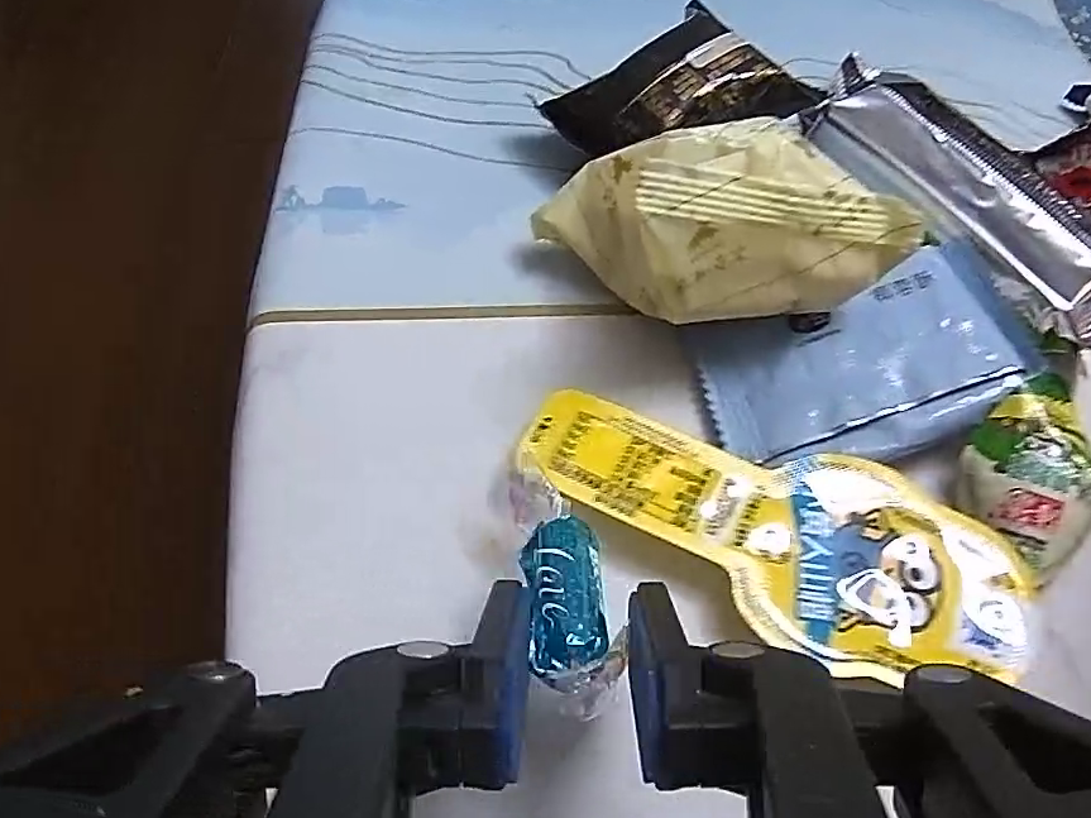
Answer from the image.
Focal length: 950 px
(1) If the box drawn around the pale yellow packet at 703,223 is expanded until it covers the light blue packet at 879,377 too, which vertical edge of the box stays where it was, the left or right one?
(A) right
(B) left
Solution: (B)
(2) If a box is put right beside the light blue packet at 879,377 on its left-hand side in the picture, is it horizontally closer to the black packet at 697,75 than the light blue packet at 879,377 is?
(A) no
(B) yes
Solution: (B)
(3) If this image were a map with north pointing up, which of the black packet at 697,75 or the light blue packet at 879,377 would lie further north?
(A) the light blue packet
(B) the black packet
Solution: (B)
